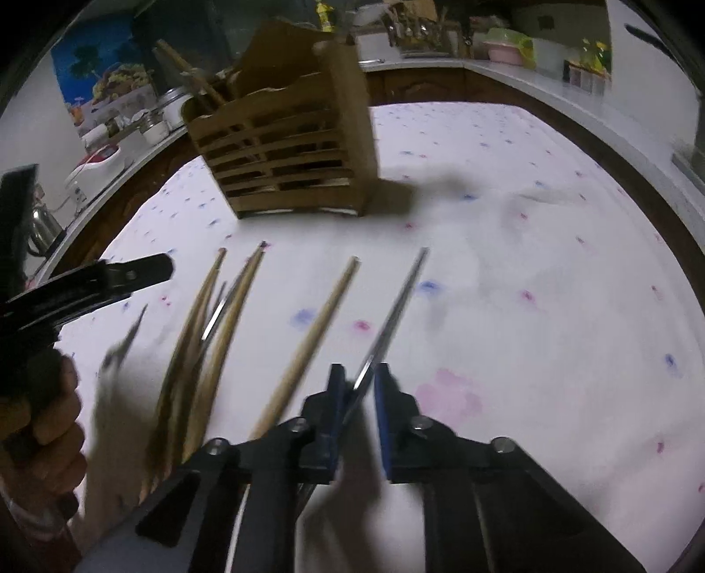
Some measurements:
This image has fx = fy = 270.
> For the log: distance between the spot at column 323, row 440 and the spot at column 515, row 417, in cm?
8.0 cm.
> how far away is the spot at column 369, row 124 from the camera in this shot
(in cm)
18.5 cm.
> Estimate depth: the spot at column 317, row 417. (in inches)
3.4 in.
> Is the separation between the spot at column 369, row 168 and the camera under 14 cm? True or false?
False.
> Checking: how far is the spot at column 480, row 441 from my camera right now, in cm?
9.2 cm.
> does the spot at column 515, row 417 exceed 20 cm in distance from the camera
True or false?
False.
